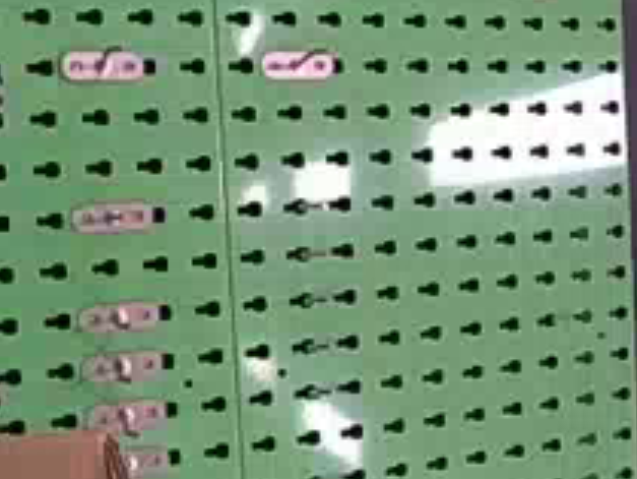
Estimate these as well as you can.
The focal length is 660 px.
> Ranking the surface at (175,99) and the surface at (583,318) by distance from the camera, which comes out farther?
The surface at (583,318).
> Estimate how far from the lens the surface at (224,141) is.
~695 millimetres.
> Estimate the real-world distance between the surface at (251,126) and the surface at (583,318).
~479 millimetres.
> the camera and the surface at (41,343) less than 1000 millimetres apart? True or false?
True.
> what is distance of the surface at (251,126) to the camera
~703 millimetres.
> how far is it the surface at (41,343) to the surface at (309,407)
~296 millimetres.
> Find the depth of the surface at (309,407).
~737 millimetres.
